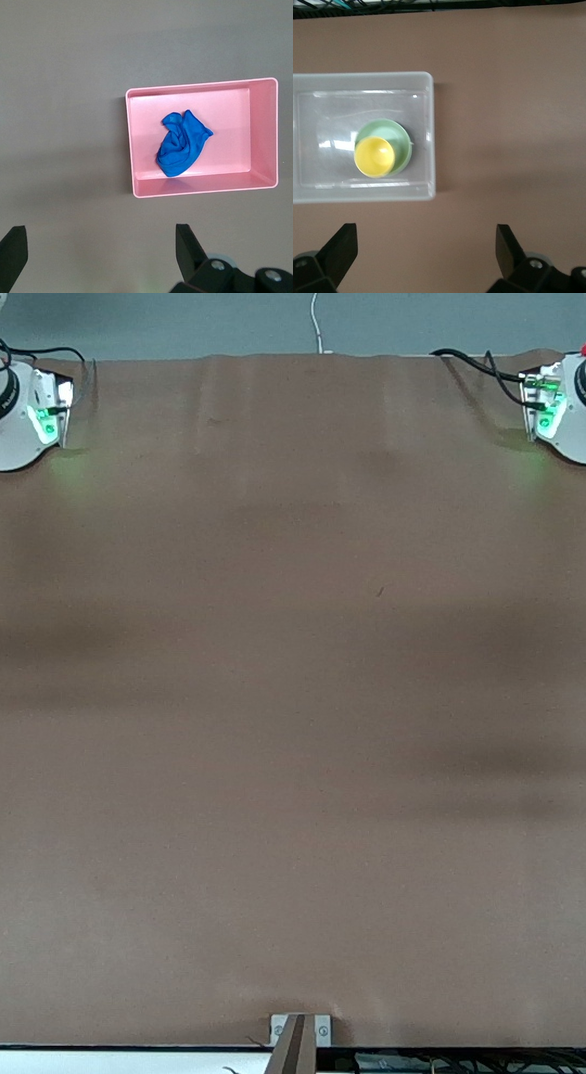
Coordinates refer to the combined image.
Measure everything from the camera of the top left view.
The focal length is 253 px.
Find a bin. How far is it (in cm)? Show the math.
Location: (263, 130)
Edges: (130, 143), (277, 132)
Span in pixels = sqrt((277 - 130)**2 + (143 - 132)**2) = 147 px
Real span ~ 33.2 cm
Depth = focal length * real span / span in pixels = 253 * 33.2 / 147 = 57.1 cm
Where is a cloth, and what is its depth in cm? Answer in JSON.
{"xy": [181, 143], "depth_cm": 61.9}
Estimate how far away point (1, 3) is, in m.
0.598
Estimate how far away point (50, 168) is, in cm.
65.5
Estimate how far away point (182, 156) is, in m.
0.616
